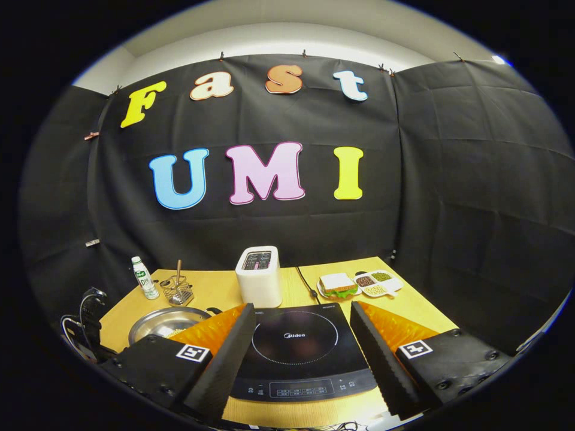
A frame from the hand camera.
Input: Checking: how far is the point at (401, 200) from my camera right now?
Output: 1.045 m
Input: How far away from the viewer does the point at (168, 282) sit?
Output: 0.699 m
Input: what depth is the point at (428, 109) at
Output: 0.692 m
Input: camera to the induction cooktop at (299, 353) distance pls
Output: 0.308 m
Input: How far from the camera would you say the point at (302, 245) is?
Output: 1.013 m
Input: Depth check: which is nearer the camera, the point at (345, 339) or the point at (409, 94)?
Output: the point at (345, 339)
Input: From the viewpoint of this shot, is the point at (448, 128) under 1.2 m away?
Output: yes
Input: The point at (409, 94) is how far from the induction cooktop at (299, 353)?
Output: 1.474 m
